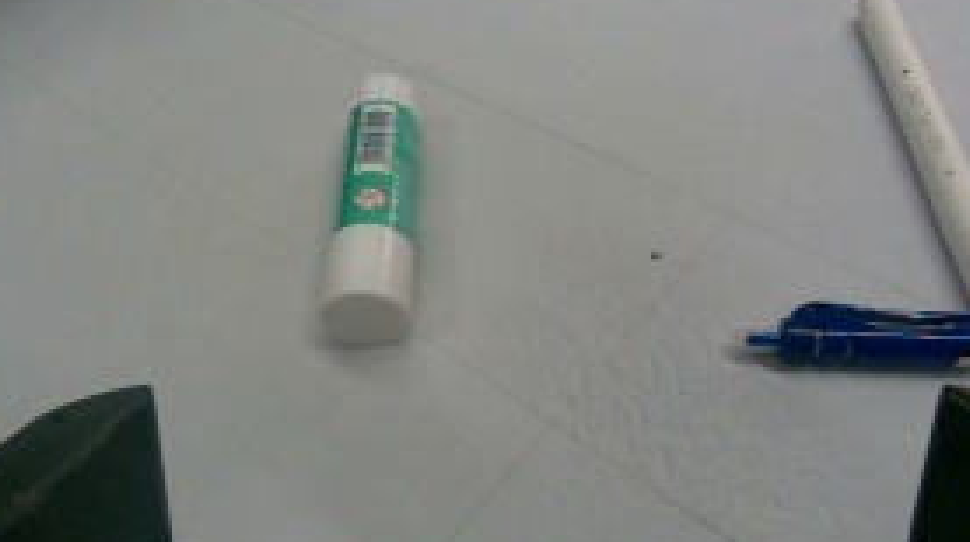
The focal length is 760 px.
Q: Making a two-panel strip of the white stick at (961, 208) and the green-and-white glue stick at (372, 239) arranged as they are in the photo, which panel goes on the right, the green-and-white glue stick at (372, 239) or the white stick at (961, 208)?
(A) the green-and-white glue stick
(B) the white stick
A: B
Q: Which of the two gets the larger horizontal pixel coordinate, the green-and-white glue stick at (372, 239) or the white stick at (961, 208)?
(A) the white stick
(B) the green-and-white glue stick
A: A
